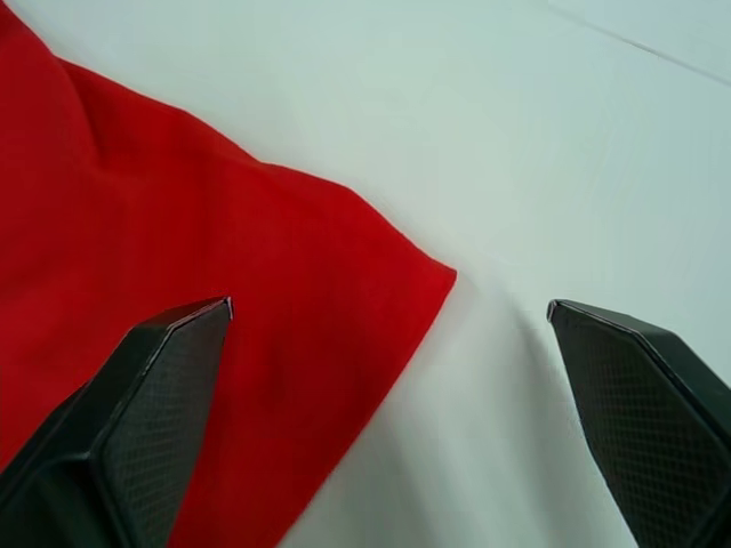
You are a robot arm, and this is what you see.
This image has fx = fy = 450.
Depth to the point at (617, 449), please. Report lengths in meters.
About 0.074 meters.
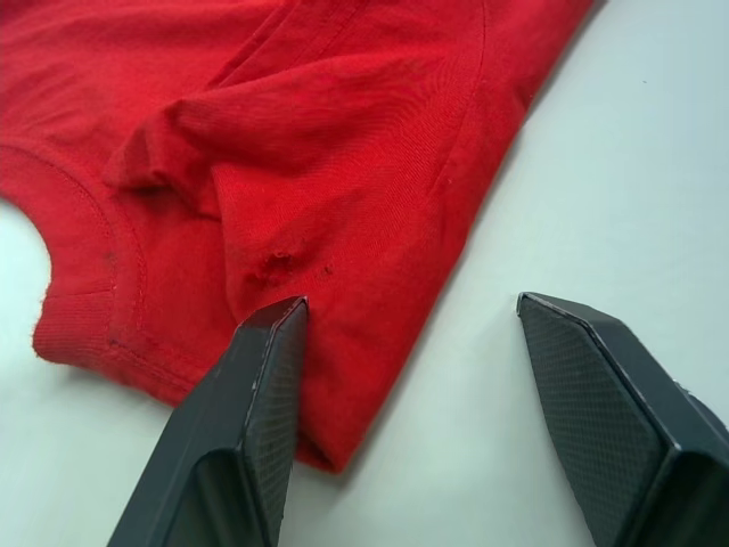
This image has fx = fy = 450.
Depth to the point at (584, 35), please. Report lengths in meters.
About 0.143 meters.
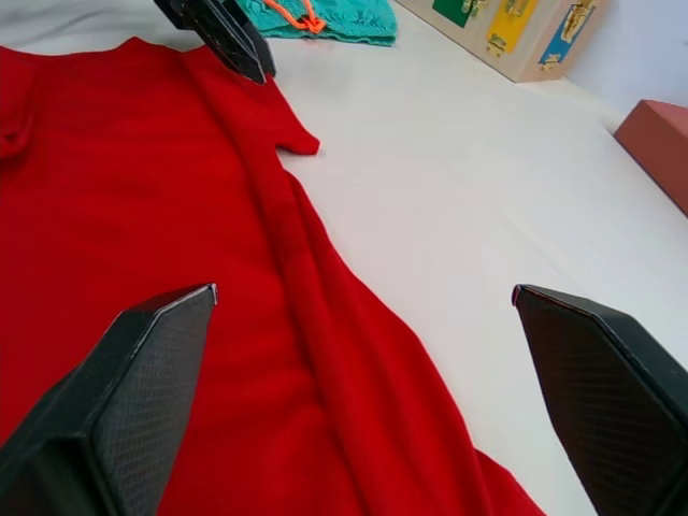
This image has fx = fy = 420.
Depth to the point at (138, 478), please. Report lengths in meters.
About 0.062 meters.
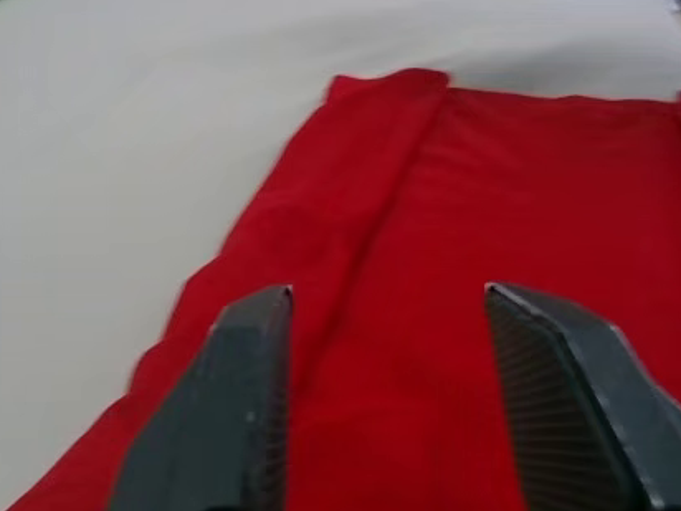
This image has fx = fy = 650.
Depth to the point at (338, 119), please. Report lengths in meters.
About 0.384 meters.
